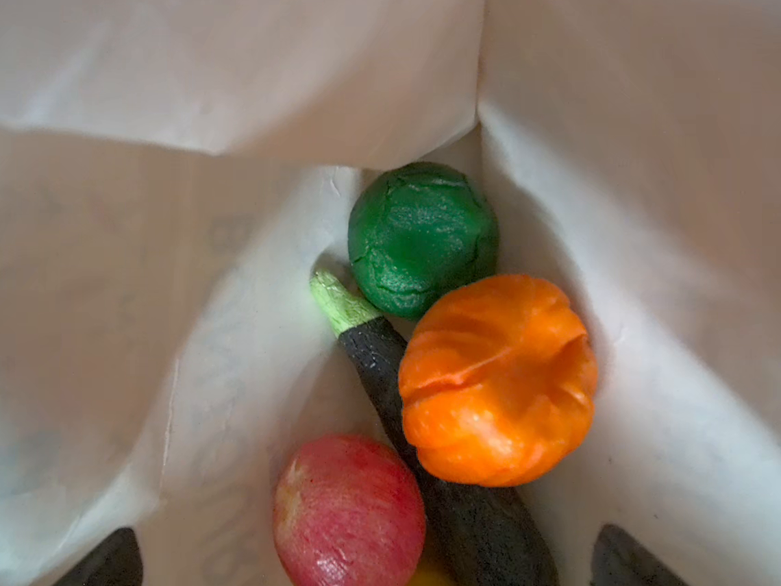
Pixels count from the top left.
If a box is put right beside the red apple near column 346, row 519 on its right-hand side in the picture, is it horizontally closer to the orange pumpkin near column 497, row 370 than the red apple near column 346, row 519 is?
yes
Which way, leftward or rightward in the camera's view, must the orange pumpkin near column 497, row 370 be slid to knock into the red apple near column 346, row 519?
leftward
